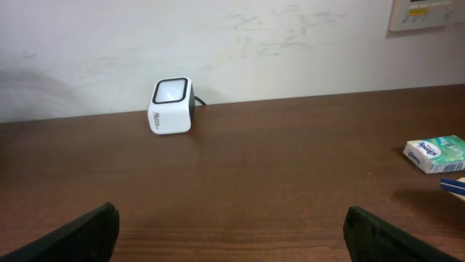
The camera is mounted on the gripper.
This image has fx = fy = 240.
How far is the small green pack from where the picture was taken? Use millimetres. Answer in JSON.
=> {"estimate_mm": 325}
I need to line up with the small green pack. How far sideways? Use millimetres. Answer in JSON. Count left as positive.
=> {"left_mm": -286}
